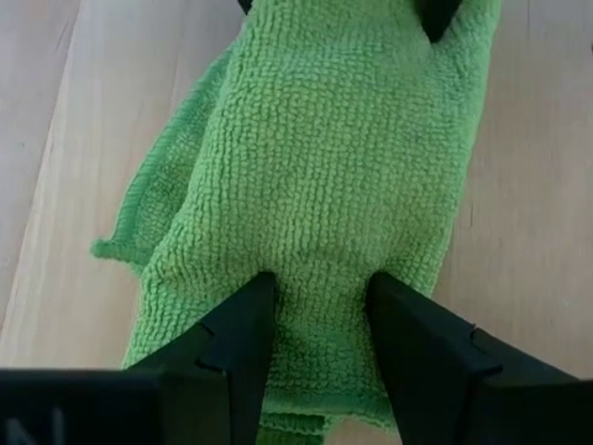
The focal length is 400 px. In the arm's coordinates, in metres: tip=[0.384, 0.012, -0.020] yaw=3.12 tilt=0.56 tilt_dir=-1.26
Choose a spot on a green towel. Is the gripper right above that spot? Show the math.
Green towel: at (298, 183)
Going straight down, the gripper lands at: (326, 296)
Offset right in the picture ≈ -0.006 m
Offset up in the picture ≈ 0.028 m
Picture right, in the arm's axes = (cos(yaw), sin(yaw)) = (cos(3.12), sin(3.12)) = (-1.000, 0.022)
Picture up, in the arm's axes = (-sin(yaw), cos(yaw)) = (-0.022, -1.000)
Move = offset right * picture right + offset up * picture up = -0.006 * (-1.000, 0.022) + 0.028 * (-0.022, -1.000) = (0.005, -0.028) m
Target = tip + move = (0.384, 0.012) + (0.005, -0.028) = (0.389, -0.016) m
Length of the move = sqrt(0.005^2 + (-0.028)^2) = 0.028 m
Lined up (within 0.02 m)? 0.028 >= 0.02, so no
